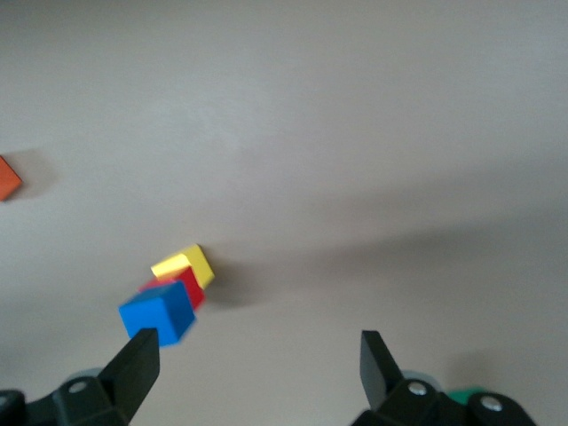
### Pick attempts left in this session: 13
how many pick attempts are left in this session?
There are 13 pick attempts left.

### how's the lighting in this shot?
It's fairly dim, with soft shadows across the grey surface.

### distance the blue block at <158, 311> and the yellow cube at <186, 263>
9.5 centimetres

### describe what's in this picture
A black two-fingered gripper is over a plain grey surface with a few colored blocks on it, including blue, red and yellow ones grouped together and an orange one at the left edge.

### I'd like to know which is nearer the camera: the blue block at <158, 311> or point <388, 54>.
The blue block at <158, 311>

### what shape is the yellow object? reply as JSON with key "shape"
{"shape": "cube"}

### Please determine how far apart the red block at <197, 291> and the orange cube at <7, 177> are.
32.2 centimetres

